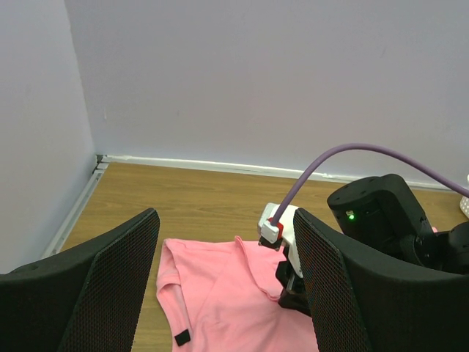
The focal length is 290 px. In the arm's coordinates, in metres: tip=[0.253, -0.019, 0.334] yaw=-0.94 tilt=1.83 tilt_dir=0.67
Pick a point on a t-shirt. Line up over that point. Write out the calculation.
T-shirt: at (218, 290)
Going straight down, the gripper lands: below the picture
Error right in the picture ≈ 0.018 m
Error up in the picture ≈ 0.160 m
Picture right, in the arm's axes = (cos(yaw), sin(yaw)) = (cos(-0.94), sin(-0.94)) = (0.590, -0.808)
Picture up, in the arm's axes = (-sin(yaw), cos(yaw)) = (0.808, 0.590)
Move = error right · picture right + error up · picture up = 0.018 · (0.590, -0.808) + 0.160 · (0.808, 0.590) = (0.140, 0.080) m
Goal = tip + move = (0.253, -0.019) + (0.140, 0.080) = (0.393, 0.061) m
Distance to move = √(0.140² + 0.080²) = 0.161 m
Lined up already (within 0.02 m)? 0.161 ≥ 0.02, so no
